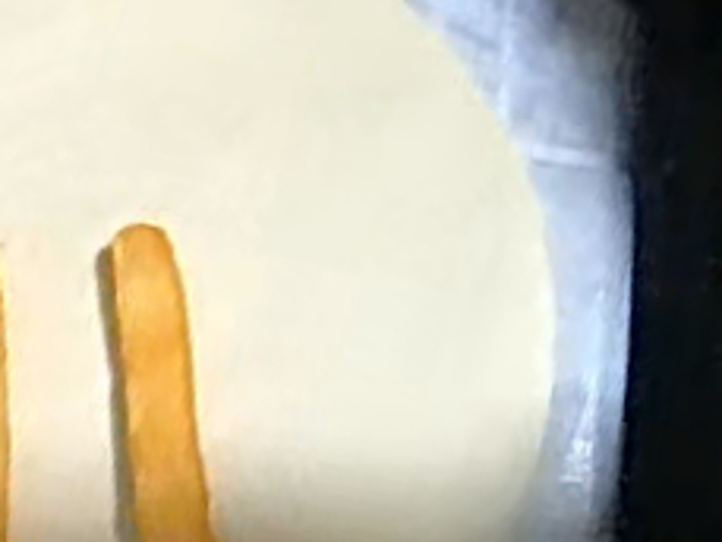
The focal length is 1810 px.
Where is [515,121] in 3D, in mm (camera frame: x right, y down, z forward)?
(30, -30, 358)

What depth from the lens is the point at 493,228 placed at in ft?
1.15

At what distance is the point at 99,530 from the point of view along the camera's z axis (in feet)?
1.07

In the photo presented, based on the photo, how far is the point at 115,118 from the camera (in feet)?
1.16

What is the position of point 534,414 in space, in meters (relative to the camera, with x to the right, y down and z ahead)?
(0.032, 0.026, 0.336)

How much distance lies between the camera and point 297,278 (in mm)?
346

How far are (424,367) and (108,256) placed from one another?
0.06 meters

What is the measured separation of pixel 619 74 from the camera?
0.36 metres

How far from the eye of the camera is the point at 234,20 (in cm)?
36.4

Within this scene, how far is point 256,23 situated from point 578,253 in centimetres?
7.9

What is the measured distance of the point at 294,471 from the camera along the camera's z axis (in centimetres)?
33.3

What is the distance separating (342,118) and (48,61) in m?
0.06

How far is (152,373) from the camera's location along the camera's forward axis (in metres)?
0.33

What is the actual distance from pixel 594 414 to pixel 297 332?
57 mm

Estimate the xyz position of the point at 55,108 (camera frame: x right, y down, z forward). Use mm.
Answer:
(-60, -32, 354)

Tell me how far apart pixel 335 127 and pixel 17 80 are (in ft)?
0.21

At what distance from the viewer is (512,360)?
340 mm

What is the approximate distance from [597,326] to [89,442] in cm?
9.7

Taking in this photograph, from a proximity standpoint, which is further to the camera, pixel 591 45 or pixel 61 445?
pixel 591 45

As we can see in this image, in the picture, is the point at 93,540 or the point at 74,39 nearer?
the point at 93,540
